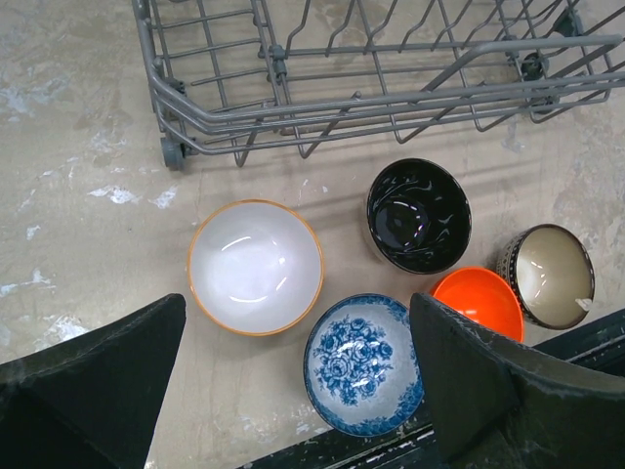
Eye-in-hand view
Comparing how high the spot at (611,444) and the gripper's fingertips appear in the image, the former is lower.
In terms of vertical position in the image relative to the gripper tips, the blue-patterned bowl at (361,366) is further down.
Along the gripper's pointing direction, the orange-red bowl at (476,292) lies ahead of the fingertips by 14.0cm.
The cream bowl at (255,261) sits 20.5cm from the gripper's fingertips.
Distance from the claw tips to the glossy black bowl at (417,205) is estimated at 28.7cm.
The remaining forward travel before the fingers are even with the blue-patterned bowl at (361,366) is 7.5cm.
